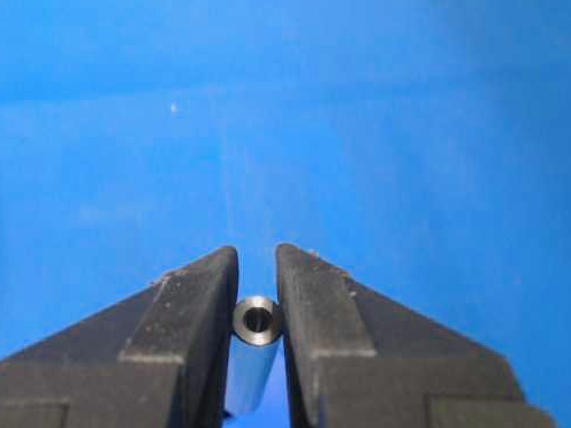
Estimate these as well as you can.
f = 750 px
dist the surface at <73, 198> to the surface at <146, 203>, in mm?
31
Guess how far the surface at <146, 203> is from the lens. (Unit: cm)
31.1
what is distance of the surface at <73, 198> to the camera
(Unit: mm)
311
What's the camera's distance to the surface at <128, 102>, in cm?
34.3
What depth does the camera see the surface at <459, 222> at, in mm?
315
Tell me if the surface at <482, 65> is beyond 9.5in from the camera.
Yes
